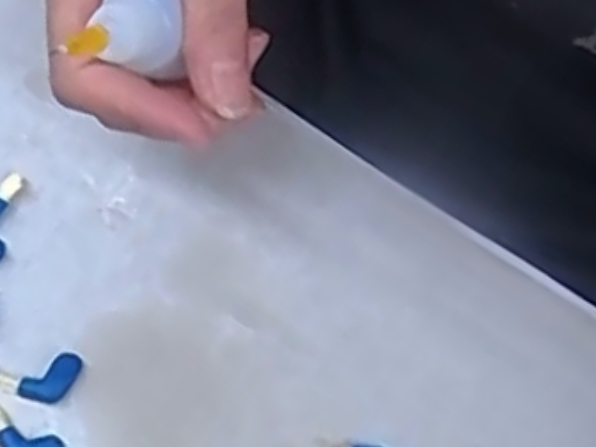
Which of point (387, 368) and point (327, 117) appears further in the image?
point (327, 117)

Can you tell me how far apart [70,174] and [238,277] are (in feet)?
0.22

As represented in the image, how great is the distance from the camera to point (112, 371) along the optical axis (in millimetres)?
319

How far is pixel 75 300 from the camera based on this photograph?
12.71 inches

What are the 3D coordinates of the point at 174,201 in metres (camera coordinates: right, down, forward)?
(-0.041, -0.007, 0.330)

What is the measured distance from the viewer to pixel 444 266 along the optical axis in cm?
32.9

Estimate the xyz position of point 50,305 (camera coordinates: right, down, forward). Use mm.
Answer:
(-81, 27, 322)

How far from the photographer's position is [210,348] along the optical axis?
1.057 ft

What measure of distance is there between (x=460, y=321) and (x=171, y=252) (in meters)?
0.10

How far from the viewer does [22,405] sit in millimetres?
314

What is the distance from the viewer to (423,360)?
0.32 metres

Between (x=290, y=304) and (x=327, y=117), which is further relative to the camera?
(x=327, y=117)

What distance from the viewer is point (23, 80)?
1.092ft

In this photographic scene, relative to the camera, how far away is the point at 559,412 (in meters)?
0.32

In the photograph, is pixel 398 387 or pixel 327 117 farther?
pixel 327 117

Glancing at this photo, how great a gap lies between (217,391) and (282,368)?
0.02 metres

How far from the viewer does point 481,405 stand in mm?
323

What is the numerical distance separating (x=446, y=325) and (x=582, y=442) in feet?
0.18

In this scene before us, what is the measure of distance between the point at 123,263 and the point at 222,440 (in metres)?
0.07

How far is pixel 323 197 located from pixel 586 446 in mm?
114

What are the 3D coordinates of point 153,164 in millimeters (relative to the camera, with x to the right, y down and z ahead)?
(-48, -20, 332)
